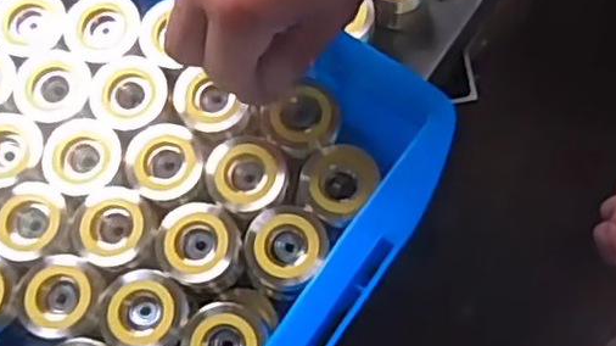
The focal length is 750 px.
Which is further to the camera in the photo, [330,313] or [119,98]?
[119,98]

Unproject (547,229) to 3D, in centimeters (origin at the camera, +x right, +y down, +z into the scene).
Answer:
(27.0, 6.4, 83.2)

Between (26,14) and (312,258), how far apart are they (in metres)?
0.211

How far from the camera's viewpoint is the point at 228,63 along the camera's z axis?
0.320 metres

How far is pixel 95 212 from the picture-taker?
0.381 m

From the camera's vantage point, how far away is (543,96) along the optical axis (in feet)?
2.808

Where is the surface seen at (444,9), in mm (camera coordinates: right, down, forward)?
(85, -101, 460)

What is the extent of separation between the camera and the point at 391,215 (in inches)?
13.30

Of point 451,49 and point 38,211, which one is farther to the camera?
point 451,49

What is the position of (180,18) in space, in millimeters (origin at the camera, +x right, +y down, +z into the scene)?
(-52, -64, 313)

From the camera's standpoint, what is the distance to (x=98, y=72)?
40.3 centimetres

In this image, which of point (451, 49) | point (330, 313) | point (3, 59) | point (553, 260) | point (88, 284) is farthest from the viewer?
point (553, 260)

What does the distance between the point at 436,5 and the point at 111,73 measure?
200 millimetres

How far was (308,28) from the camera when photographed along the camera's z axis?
0.308 meters

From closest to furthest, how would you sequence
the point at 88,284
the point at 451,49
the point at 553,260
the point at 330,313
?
1. the point at 330,313
2. the point at 88,284
3. the point at 451,49
4. the point at 553,260

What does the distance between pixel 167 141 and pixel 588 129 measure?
61.1cm

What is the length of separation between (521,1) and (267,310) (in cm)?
63.3

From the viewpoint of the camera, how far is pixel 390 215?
0.338 meters

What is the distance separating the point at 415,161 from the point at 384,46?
134mm

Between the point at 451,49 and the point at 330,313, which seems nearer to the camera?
the point at 330,313

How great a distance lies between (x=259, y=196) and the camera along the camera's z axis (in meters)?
0.377

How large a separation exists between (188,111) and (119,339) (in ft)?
0.391

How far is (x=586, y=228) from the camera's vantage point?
2.726 feet
